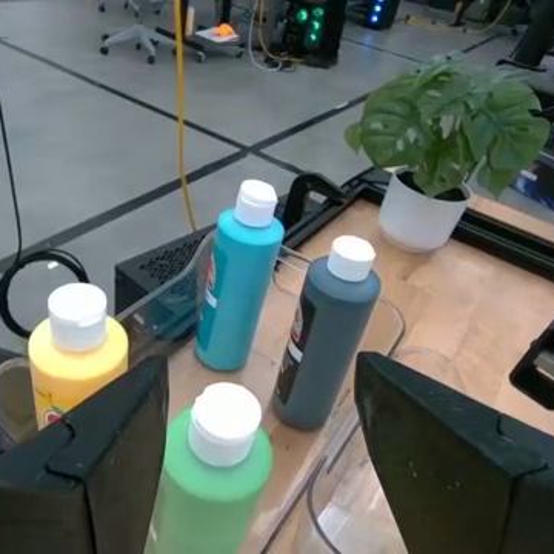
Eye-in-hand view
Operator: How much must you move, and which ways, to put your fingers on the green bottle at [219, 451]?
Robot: 0.7 centimeters left, then 7.6 centimeters down, then 6.7 centimeters forward
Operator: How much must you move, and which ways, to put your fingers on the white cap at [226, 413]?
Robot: 0.4 centimeters left, then 6.2 centimeters down, then 7.2 centimeters forward
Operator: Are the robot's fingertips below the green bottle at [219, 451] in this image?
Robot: no
